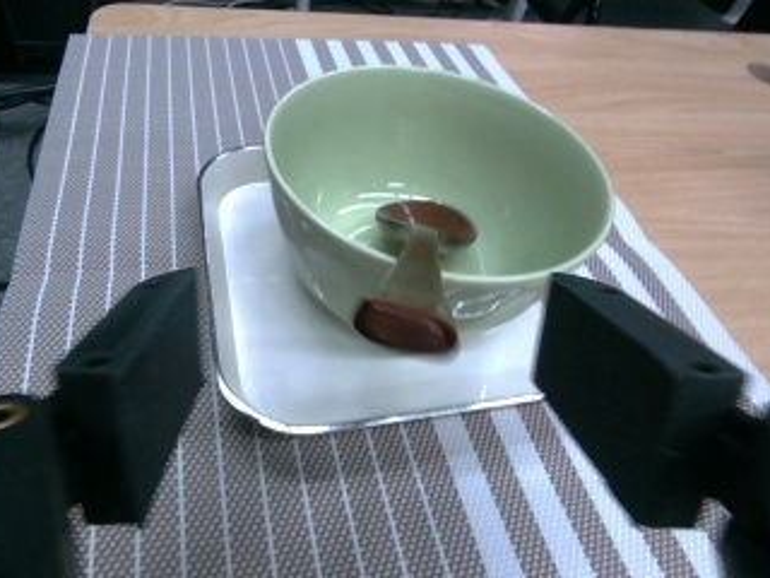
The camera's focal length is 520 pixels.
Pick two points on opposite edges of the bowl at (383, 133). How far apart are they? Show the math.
Real span: about 11.2 cm
Edges: (274, 189), (612, 210)
Span in the image = sqrt((612 - 274)^2 + (210 - 189)^2) = 339 px
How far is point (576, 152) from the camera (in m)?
0.195
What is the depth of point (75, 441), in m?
0.069
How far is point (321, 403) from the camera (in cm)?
18.6
